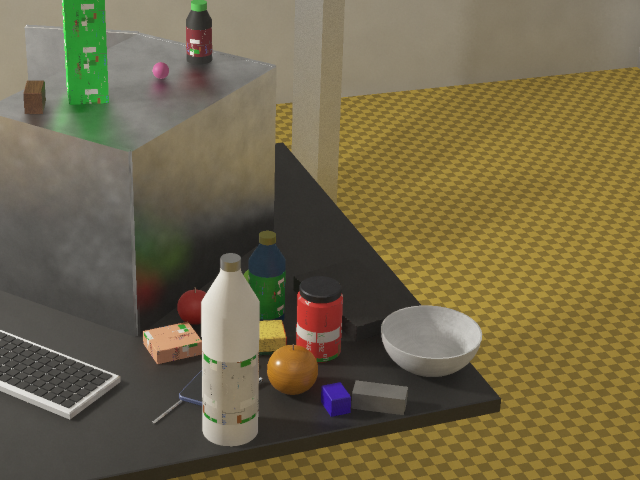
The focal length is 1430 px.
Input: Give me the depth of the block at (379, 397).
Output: 2.32 meters
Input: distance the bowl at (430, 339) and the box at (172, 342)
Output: 0.45 meters
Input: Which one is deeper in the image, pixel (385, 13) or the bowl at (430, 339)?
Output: pixel (385, 13)
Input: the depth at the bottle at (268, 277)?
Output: 2.51 meters
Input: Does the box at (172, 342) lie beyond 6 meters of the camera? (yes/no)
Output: no
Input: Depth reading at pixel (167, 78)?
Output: 2.63 meters
